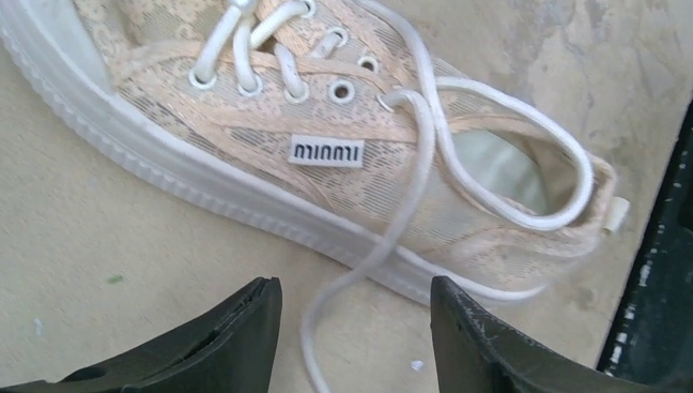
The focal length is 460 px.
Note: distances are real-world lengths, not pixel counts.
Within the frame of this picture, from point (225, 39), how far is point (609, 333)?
0.245m

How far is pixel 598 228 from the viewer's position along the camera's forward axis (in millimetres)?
151

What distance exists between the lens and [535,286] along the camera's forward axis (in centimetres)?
17.7

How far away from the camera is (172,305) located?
0.186m

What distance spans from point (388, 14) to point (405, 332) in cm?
13.7

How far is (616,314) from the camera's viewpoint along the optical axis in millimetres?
250

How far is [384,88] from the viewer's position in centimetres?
15.7

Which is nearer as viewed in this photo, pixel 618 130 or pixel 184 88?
pixel 184 88

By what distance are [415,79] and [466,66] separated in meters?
0.102

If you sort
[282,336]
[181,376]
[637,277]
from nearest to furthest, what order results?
1. [181,376]
2. [282,336]
3. [637,277]

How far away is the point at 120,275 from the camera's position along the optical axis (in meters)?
0.183

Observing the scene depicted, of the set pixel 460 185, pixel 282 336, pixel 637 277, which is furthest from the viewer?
pixel 637 277

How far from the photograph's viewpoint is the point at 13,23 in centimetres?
15.2

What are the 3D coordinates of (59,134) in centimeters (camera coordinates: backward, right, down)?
(-18.6, -11.1, -2.4)

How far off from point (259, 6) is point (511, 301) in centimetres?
14.6

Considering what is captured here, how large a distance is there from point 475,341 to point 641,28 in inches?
12.14

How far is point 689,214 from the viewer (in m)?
0.269

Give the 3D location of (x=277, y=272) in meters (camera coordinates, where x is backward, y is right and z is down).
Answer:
(-0.200, -0.029, 0.033)

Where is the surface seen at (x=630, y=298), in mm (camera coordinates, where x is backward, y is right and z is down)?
(-255, 166, 59)

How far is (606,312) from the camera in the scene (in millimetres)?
248

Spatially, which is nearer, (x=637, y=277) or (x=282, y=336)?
(x=282, y=336)

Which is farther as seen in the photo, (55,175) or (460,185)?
(55,175)

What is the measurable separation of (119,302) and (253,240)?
56mm
